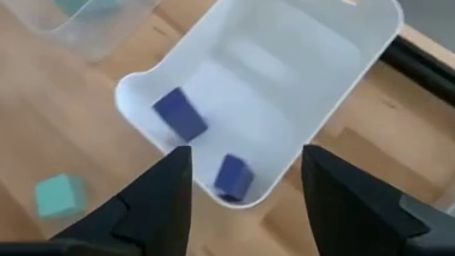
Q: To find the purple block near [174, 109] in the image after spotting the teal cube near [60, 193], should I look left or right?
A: Right.
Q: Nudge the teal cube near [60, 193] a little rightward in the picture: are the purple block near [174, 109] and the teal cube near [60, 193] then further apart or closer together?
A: Closer together.
